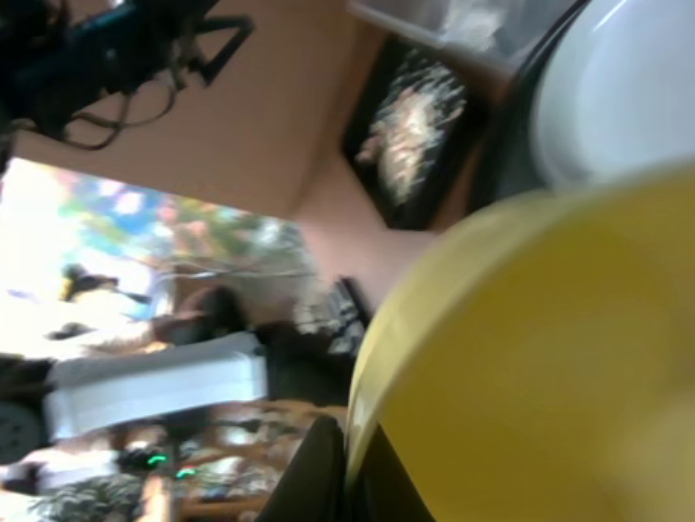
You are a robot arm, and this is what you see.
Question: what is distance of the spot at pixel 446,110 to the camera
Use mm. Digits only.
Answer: 594

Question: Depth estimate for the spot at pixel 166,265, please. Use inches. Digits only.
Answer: 110

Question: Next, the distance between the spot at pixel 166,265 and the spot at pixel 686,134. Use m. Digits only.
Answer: 2.76

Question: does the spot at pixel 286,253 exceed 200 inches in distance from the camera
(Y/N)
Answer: N

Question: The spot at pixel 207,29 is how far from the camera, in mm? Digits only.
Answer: 472

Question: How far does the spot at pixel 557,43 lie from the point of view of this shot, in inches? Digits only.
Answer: 17

